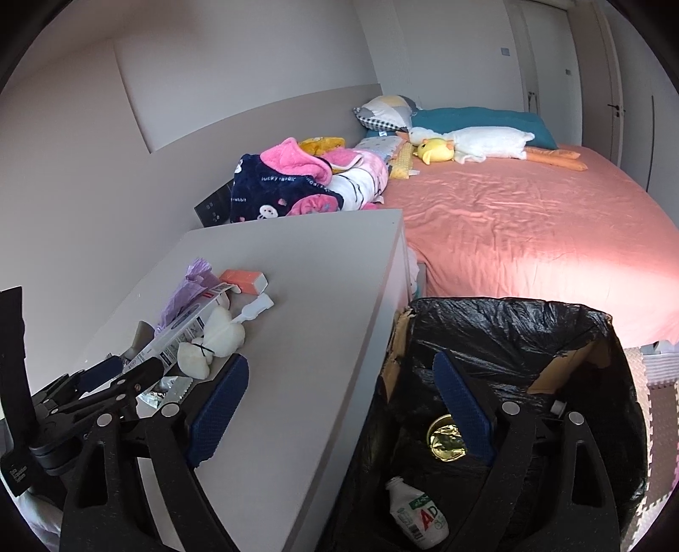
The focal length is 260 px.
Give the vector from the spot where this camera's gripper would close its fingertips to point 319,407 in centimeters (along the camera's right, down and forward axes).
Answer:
(-1.6, 5.1, 4.4)

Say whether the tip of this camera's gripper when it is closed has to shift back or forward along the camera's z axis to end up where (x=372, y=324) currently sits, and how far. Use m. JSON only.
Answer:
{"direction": "forward", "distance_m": 0.098}

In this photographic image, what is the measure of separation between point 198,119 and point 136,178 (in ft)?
0.801

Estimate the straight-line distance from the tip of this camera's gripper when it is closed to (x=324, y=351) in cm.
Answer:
8.3

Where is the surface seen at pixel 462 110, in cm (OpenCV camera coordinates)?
(84.3, -120.8, 134.8)

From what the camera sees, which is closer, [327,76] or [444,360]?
[444,360]

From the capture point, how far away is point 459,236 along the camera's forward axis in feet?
2.352

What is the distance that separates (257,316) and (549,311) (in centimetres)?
36.3

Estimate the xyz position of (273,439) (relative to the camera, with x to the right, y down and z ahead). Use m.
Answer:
(-0.048, 0.110, 0.160)

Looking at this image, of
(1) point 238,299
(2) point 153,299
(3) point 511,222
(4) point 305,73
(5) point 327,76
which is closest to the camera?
(1) point 238,299

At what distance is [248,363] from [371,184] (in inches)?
28.86

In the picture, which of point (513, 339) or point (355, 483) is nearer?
point (355, 483)

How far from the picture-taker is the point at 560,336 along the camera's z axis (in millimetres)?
262

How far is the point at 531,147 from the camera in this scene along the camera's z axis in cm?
105.7

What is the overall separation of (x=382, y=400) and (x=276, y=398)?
0.133 meters

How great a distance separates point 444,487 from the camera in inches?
11.12

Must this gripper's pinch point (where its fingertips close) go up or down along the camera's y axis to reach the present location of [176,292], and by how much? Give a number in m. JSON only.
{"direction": "up", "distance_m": 0.031}

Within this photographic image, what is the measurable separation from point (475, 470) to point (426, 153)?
134.5 centimetres

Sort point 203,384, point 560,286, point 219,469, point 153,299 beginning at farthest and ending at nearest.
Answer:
point 560,286 > point 153,299 > point 219,469 > point 203,384

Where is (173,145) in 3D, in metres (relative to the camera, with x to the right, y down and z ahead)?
(-0.390, -0.328, 0.453)

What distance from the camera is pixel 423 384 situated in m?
0.391

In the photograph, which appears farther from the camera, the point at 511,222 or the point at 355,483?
the point at 511,222

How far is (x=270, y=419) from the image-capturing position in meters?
0.172

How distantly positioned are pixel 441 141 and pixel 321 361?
4.520 ft

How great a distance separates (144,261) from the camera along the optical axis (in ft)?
1.423

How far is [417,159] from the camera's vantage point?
4.176 feet

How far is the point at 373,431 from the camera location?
0.795 ft
